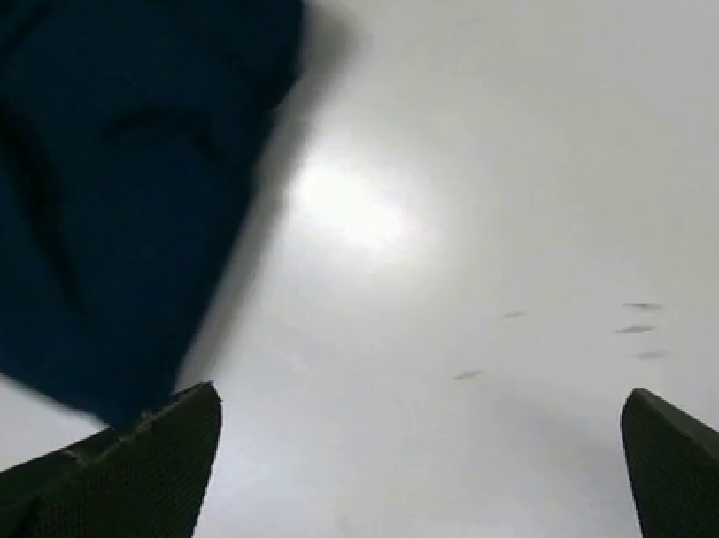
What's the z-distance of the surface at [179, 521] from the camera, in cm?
Approx. 13.0 centimetres.
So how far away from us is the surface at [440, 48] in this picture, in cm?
Approx. 33.0 centimetres.
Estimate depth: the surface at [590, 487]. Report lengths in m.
Approx. 0.310 metres.
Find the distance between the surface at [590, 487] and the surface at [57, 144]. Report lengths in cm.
Approx. 29.7 centimetres.
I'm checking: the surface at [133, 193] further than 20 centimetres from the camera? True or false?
True.
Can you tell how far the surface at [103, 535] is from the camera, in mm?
Approx. 103 millimetres.
